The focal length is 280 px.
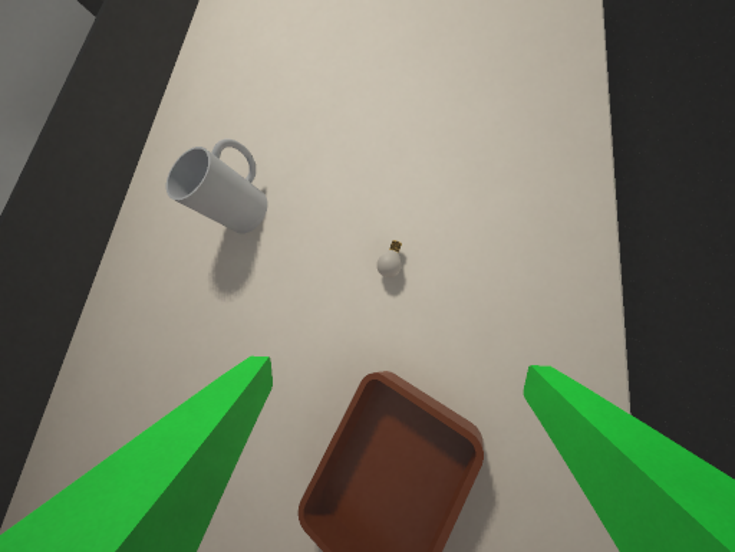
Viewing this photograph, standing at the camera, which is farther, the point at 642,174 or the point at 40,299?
the point at 642,174

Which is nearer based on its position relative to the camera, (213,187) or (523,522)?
(523,522)

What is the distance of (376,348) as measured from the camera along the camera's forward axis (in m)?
0.296

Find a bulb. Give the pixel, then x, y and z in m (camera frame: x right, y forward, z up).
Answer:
(389, 260), at (0.023, 0.289, 0.016)

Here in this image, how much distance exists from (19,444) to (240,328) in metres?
0.458

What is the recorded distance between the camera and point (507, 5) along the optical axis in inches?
13.87

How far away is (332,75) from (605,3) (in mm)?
1406

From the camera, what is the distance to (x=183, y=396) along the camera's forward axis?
37.6cm

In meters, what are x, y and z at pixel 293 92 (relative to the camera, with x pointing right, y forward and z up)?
(-0.123, 0.462, 0.305)

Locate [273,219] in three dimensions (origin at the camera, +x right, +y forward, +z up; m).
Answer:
(-0.137, 0.402, 0.082)

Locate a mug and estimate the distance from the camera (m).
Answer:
(217,187), 0.337 m

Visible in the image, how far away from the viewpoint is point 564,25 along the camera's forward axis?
1.038ft

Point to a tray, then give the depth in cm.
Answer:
(392,472), 25.7 cm

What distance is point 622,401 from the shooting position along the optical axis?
21.5cm

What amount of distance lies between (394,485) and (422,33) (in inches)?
21.81

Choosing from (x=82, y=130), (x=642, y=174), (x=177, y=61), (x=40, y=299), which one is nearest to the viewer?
(x=40, y=299)

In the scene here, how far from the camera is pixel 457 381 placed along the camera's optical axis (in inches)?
10.24

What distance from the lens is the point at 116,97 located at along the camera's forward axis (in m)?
0.551

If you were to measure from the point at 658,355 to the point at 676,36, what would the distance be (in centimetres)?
110.5

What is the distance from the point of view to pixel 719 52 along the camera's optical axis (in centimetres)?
90.4
